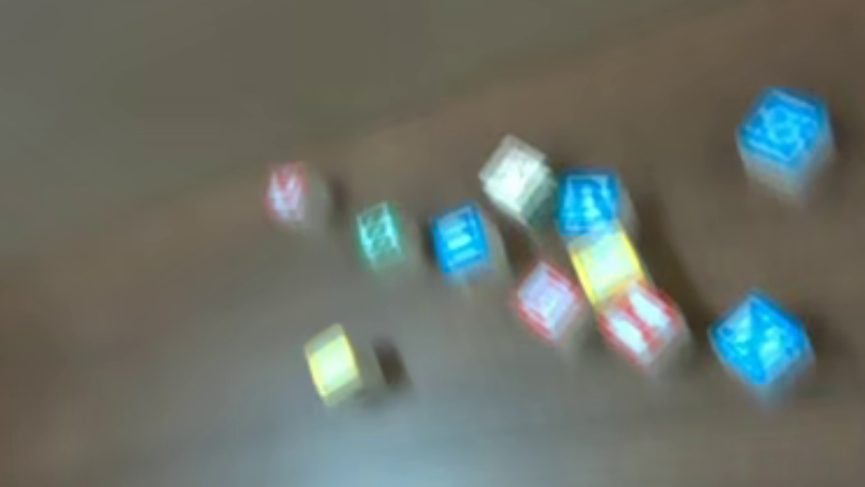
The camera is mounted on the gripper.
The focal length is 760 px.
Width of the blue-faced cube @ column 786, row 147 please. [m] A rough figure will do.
0.04 metres.
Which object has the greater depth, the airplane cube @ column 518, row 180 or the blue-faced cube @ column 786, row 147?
The airplane cube.
